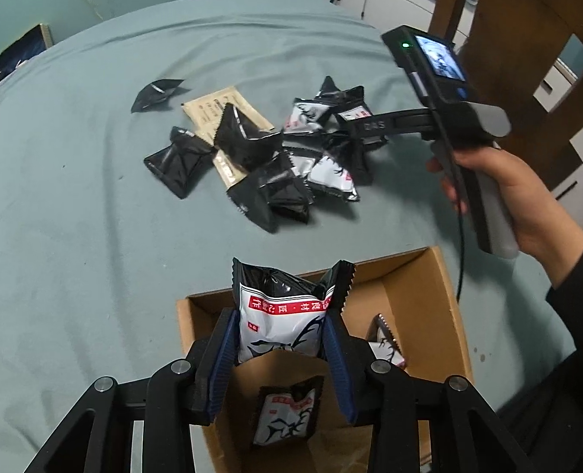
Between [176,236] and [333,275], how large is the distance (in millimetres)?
159

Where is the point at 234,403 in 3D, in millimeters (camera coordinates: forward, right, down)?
(171, -42, 127)

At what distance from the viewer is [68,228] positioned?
0.661ft

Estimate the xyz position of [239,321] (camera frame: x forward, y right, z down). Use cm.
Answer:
(10.6, -2.2, 3.6)

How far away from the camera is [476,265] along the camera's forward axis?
0.257m

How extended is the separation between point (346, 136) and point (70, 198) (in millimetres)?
306

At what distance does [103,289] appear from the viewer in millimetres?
187

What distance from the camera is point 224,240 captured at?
22.7 centimetres

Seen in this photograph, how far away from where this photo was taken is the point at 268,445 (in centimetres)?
14.2

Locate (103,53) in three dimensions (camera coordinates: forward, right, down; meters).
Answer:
(0.350, -0.384, -0.389)

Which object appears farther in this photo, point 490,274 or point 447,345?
point 490,274

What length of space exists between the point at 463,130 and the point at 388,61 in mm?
400

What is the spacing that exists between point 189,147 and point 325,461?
27.7cm

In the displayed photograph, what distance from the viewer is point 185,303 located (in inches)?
5.10

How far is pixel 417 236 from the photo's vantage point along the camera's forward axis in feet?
0.850

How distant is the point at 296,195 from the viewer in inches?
8.59

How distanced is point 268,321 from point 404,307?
0.484ft

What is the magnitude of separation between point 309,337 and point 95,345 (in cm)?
18.8

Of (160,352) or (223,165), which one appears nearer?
(160,352)

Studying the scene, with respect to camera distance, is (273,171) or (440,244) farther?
(440,244)

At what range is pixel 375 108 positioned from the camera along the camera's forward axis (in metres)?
0.342

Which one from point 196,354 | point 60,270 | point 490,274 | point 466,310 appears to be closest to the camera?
point 196,354

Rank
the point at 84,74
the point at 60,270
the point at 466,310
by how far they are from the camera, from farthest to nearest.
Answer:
the point at 84,74, the point at 466,310, the point at 60,270
